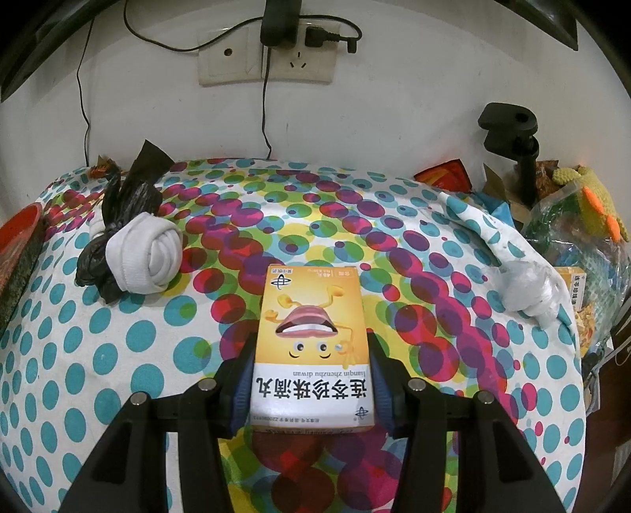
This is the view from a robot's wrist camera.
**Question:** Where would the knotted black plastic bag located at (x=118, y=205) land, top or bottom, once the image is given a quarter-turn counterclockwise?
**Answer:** bottom

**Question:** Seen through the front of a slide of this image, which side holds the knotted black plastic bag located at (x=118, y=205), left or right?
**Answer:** left

